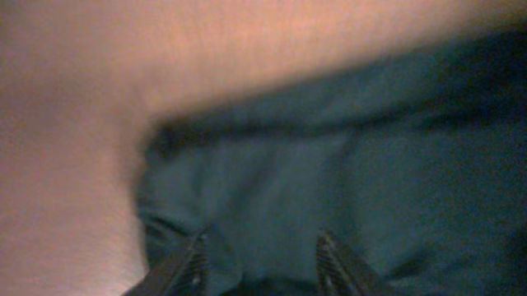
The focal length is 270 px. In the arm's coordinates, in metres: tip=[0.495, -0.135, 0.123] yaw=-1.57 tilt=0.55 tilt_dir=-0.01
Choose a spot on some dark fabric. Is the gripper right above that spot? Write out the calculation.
Dark fabric: at (375, 153)
Going straight down, the gripper lands at: (261, 203)
Gap right in the picture: about 0.091 m
Gap up in the picture: about 0.041 m
Picture right, in the arm's axes = (cos(yaw), sin(yaw)) = (cos(-1.57), sin(-1.57)) = (0.001, -1.000)
Picture up, in the arm's axes = (-sin(yaw), cos(yaw)) = (1.000, 0.001)
Move = gap right * picture right + gap up * picture up = 0.091 * (0.001, -1.000) + 0.041 * (1.000, 0.001) = (0.041, -0.091) m
Target = tip + move = (0.495, -0.135) + (0.041, -0.091) = (0.536, -0.226) m
Distance to move = sqrt(0.041^2 + (-0.091)^2) = 0.100 m
Lined up (within 0.02 m)? 0.100 >= 0.02, so no
